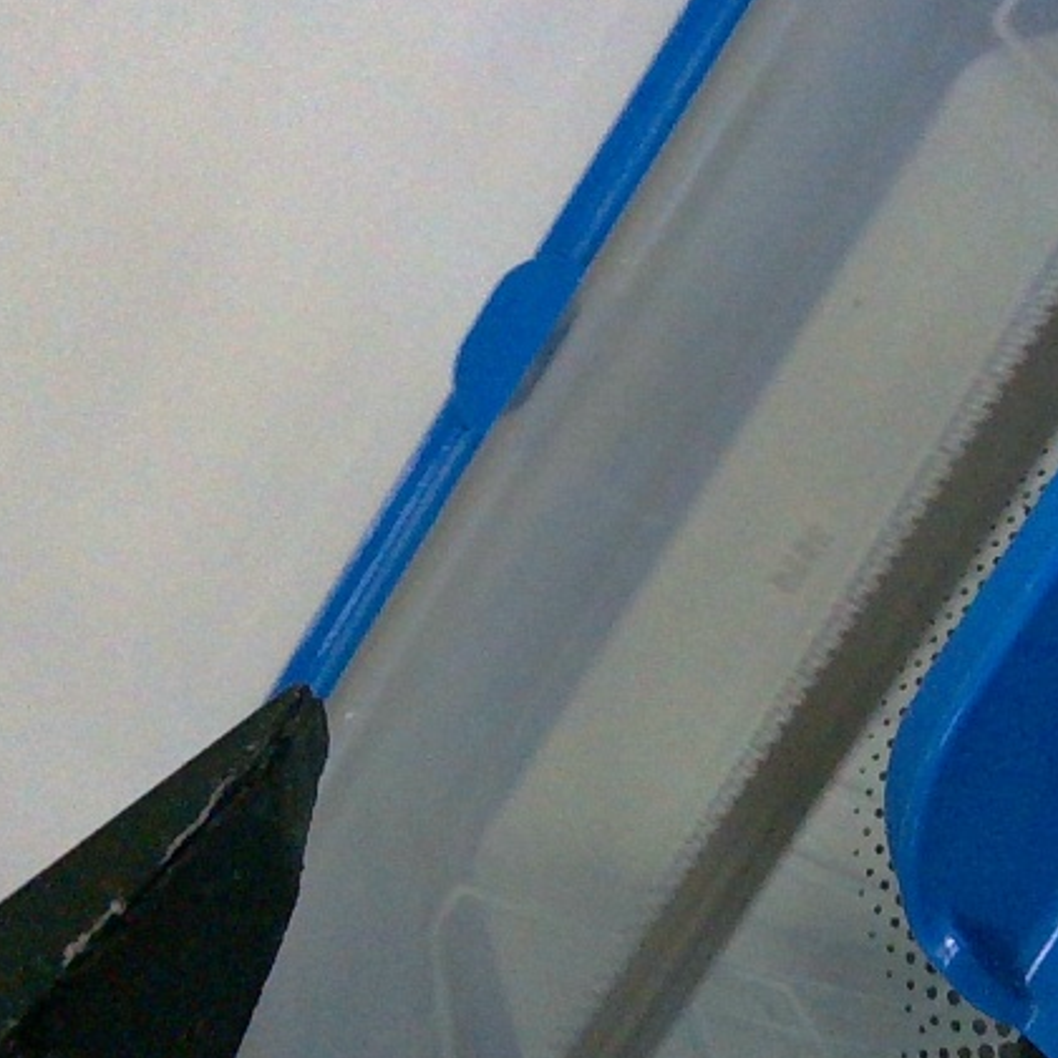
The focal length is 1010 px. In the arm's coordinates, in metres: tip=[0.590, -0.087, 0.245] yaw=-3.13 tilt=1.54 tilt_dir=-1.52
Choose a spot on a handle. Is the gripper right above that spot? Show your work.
Handle: pixel (633, 137)
Spot straight below the gripper: (869, 809)
Offset right in the picture ≈ -0.025 m
Offset up in the picture ≈ 0.383 m
Picture right, in the arm's axes = (cos(yaw), sin(yaw)) = (cos(-3.13), sin(-3.13)) = (-1.000, -0.012)
Picture up, in the arm's axes = (-sin(yaw), cos(yaw)) = (0.012, -1.000)
Move = offset right × picture right + offset up × picture up = -0.025 × (-1.000, -0.012) + 0.383 × (0.012, -1.000) = (0.030, -0.383) m
New position = tip + move = (0.590, -0.087) + (0.030, -0.383) = (0.620, -0.470) m
Length of the move = √(0.030² + (-0.383)²) = 0.384 m
Lined up (within 0.02 m)? 0.384 ≥ 0.02, so no
